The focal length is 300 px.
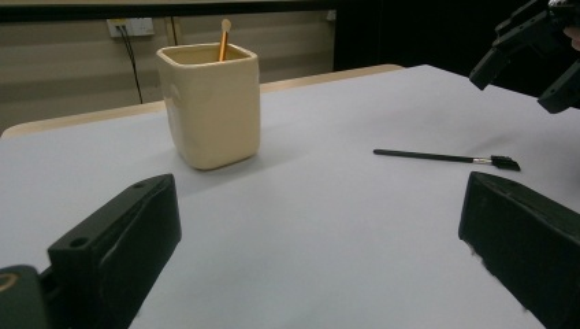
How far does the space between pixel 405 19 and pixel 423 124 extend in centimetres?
111.8

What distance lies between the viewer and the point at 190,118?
0.272m

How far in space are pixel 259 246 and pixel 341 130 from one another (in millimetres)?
222

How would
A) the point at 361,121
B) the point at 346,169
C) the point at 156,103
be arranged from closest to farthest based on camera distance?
the point at 346,169 → the point at 361,121 → the point at 156,103

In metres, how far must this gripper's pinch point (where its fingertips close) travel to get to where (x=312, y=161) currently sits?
0.223

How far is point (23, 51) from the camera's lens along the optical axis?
1.097m

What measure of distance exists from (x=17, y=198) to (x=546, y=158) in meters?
0.568

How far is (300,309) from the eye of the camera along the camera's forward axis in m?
0.189

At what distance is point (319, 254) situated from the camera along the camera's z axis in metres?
0.226

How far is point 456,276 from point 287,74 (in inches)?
68.70

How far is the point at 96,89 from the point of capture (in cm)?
128.0

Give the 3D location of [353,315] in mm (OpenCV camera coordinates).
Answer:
(40, 95, 186)

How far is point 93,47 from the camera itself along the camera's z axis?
1206mm

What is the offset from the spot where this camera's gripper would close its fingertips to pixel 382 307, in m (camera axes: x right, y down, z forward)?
(0.050, 0.085, 0.077)

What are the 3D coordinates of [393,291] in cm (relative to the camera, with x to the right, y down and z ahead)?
(7.0, 8.6, 20.1)

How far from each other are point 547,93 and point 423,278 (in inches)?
7.17

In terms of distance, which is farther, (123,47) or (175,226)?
(123,47)

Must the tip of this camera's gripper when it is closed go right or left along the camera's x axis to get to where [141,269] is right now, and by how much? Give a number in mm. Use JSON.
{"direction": "left", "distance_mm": 47}

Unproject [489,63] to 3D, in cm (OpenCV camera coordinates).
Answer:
(21.8, -11.1, 32.4)

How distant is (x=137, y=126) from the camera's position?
1.287ft

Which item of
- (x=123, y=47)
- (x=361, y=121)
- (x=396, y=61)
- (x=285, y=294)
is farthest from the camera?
(x=396, y=61)

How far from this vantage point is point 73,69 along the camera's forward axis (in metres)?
1.202

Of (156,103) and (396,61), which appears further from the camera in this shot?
(396,61)

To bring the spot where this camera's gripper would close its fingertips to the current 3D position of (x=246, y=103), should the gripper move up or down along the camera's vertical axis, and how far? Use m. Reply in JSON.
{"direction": "up", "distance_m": 0.067}

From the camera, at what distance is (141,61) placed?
133.1cm

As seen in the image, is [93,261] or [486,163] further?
[486,163]

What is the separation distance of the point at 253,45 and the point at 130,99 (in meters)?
0.689
